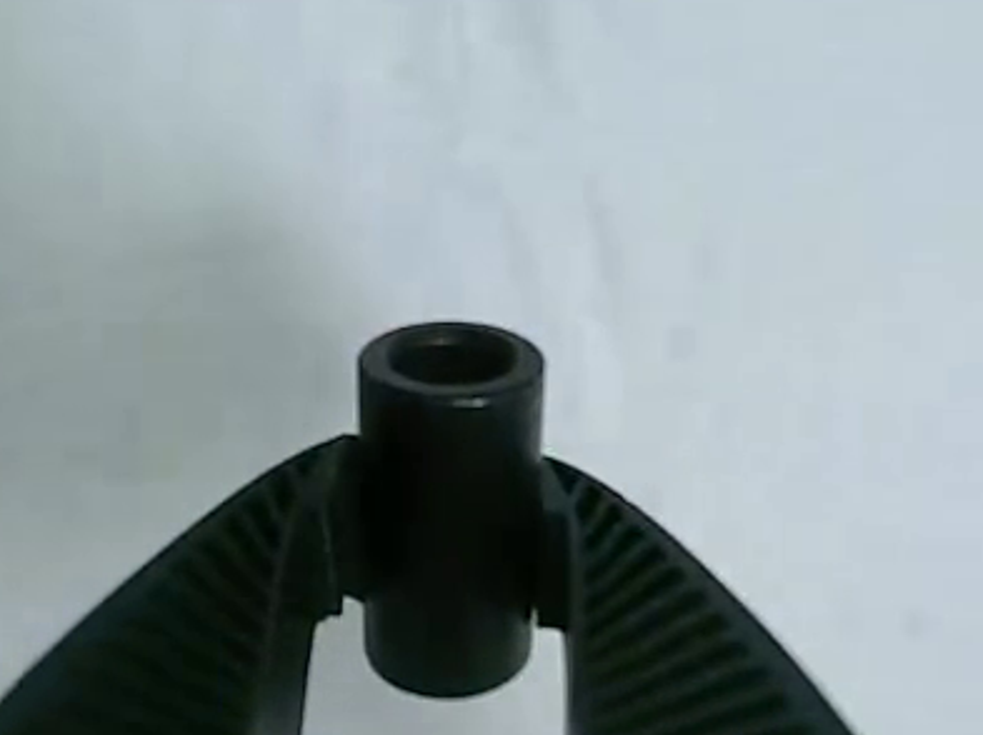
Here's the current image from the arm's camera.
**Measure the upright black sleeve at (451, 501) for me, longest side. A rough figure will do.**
4 cm.

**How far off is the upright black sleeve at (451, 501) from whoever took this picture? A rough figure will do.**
12 cm.

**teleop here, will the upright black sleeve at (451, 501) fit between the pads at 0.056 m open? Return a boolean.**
True

